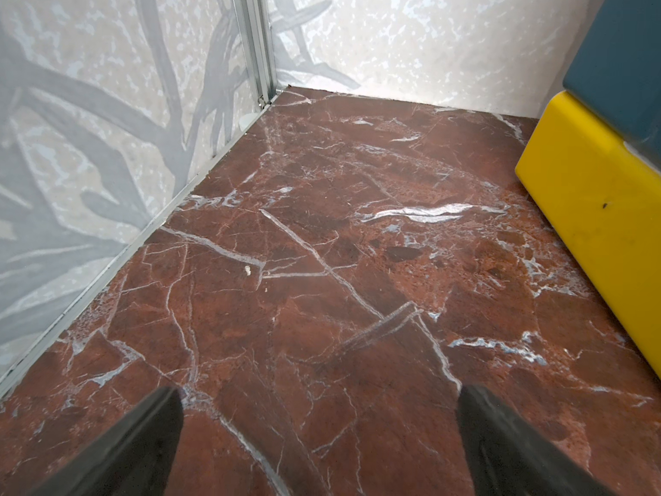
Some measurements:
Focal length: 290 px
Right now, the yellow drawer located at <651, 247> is 19.8 centimetres from the gripper tips.
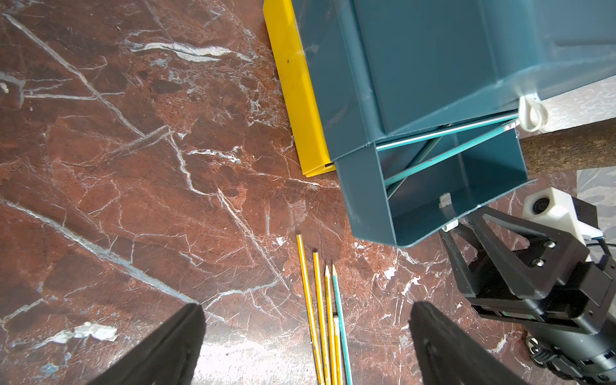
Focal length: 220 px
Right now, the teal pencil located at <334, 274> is 19.8 centimetres from the gripper tips.
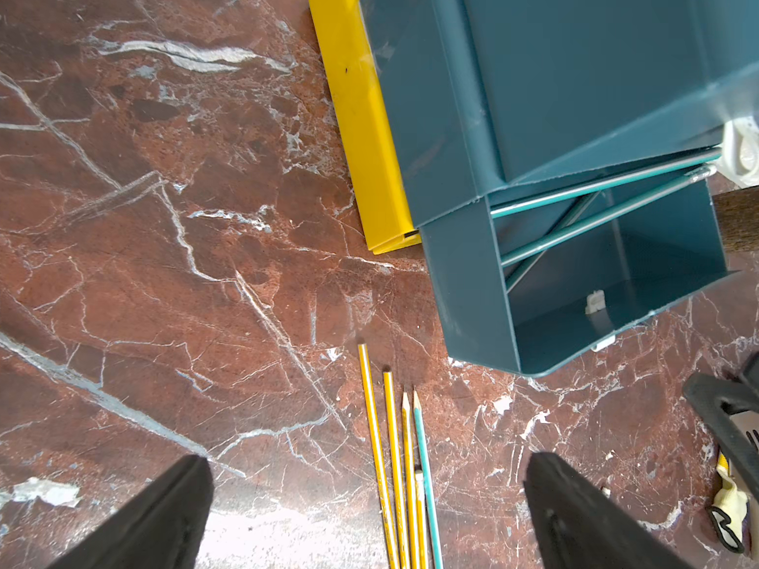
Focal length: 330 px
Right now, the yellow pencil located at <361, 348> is 17.1 centimetres from the gripper tips.
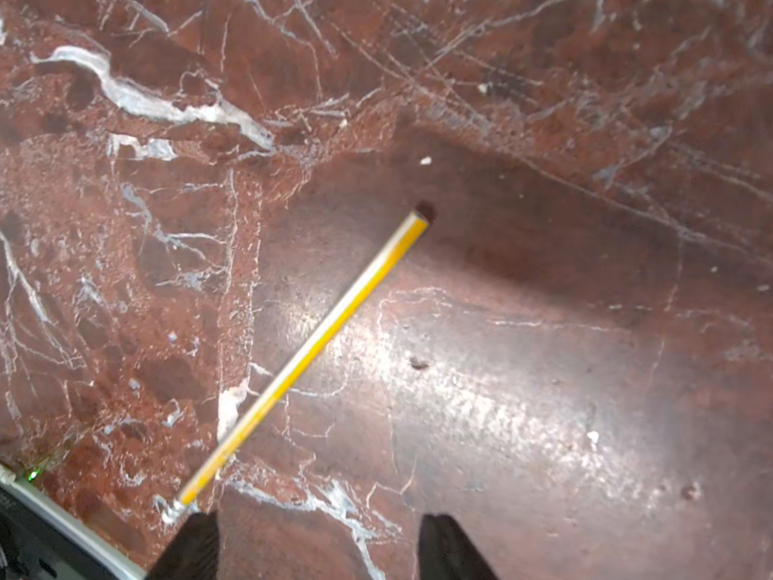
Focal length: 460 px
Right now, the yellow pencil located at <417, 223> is 9.5 centimetres from the gripper tips.
